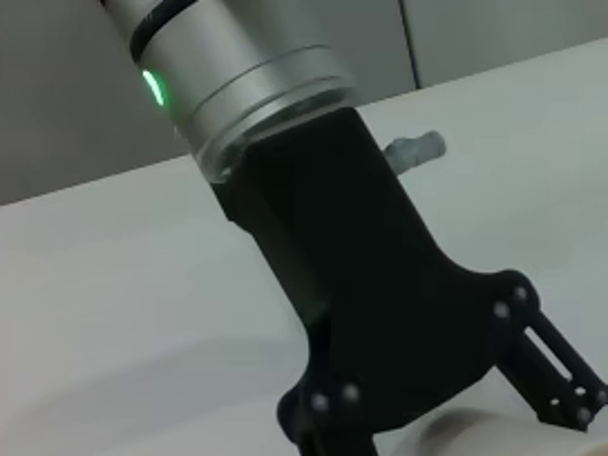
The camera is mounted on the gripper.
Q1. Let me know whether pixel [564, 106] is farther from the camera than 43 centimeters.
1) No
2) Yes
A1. 2

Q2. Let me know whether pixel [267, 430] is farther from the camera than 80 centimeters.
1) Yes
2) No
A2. 2

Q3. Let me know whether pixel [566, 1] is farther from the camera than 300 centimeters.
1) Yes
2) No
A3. 2

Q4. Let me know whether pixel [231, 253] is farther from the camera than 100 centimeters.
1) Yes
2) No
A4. 2

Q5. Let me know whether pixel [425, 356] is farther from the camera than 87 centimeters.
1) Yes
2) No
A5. 2

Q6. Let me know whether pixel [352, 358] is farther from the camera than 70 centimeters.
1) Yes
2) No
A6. 2

